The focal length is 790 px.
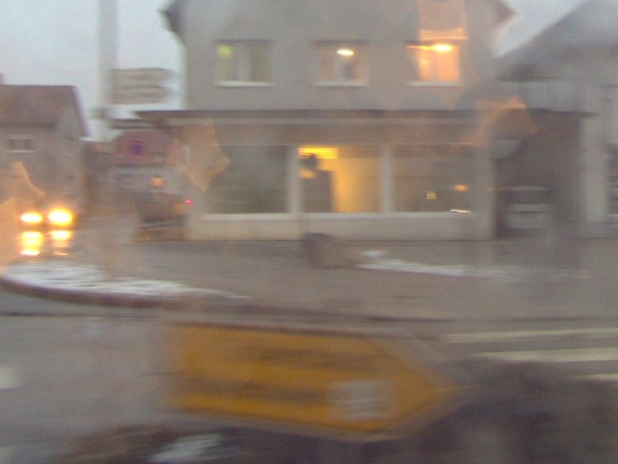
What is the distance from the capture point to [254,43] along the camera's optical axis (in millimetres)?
25707

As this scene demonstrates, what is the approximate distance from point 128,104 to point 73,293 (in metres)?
3.00

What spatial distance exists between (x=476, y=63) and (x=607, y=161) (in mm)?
5405

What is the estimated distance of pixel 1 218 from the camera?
45386 mm

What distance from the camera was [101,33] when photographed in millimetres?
12166

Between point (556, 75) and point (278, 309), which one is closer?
point (278, 309)

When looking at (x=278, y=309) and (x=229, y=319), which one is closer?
(x=229, y=319)

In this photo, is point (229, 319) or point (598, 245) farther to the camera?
point (598, 245)

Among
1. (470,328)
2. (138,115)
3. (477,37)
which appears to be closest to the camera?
(470,328)

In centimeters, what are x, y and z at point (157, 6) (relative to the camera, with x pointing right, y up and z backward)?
(-227, 327, -1191)

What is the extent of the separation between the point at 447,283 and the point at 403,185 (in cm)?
1447

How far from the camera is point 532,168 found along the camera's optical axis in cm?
3039

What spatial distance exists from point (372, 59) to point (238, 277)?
14.9 m

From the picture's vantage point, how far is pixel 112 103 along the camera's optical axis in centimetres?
1226

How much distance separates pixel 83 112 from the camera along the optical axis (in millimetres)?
12237

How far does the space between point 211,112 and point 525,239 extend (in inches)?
458

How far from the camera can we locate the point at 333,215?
25569 millimetres

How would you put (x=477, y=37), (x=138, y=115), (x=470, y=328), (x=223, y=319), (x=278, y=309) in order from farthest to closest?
(x=477, y=37) → (x=138, y=115) → (x=278, y=309) → (x=223, y=319) → (x=470, y=328)

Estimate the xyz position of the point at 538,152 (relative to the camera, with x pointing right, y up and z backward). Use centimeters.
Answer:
(878, 290, -2958)

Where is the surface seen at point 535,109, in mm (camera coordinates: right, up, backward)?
(7300, 3759, -24817)

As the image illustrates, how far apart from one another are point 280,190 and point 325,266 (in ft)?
38.9

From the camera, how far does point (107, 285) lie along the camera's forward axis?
10979 millimetres

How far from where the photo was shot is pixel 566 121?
26656mm
